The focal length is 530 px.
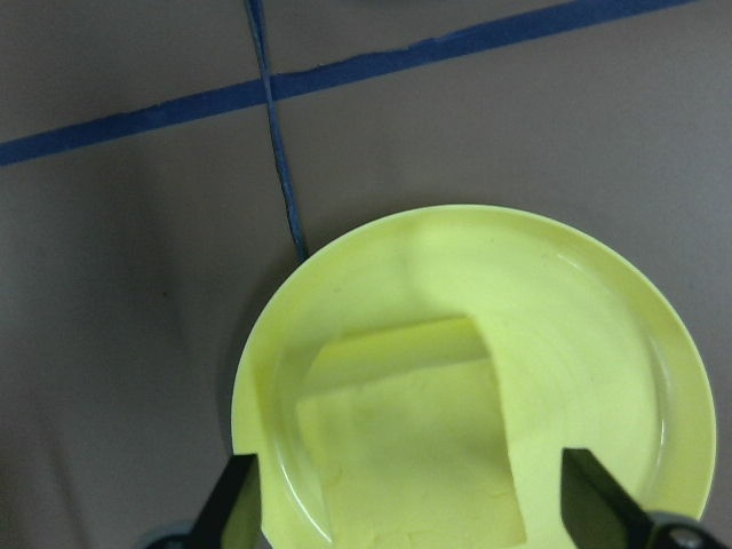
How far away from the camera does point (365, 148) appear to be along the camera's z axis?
0.219 metres

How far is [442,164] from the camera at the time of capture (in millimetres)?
216

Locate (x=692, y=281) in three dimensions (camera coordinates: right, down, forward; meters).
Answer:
(0.128, 0.003, 0.209)

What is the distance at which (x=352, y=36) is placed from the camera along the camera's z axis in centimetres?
21.2

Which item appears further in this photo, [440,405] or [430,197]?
[430,197]

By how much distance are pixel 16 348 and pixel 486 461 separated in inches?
9.03

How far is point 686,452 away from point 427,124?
16.7cm

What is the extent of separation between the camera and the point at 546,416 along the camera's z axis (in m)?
0.222

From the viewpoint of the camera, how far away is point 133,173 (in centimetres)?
23.5

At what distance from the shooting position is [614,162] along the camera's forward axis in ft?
0.677

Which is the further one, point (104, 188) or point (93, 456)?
point (93, 456)

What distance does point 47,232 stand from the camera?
0.246 m

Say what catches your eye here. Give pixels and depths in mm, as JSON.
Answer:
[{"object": "yellow plate", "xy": [623, 302], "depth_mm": 205}, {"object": "yellow block", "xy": [406, 439], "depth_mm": 176}]

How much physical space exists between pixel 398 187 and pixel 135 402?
0.161 meters

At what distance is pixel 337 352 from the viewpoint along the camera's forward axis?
0.692 ft

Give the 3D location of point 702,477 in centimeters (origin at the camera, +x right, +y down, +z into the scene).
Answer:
(13.1, 8.1, 20.8)

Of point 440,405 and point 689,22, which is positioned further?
point 689,22

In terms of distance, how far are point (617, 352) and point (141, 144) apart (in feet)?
0.720
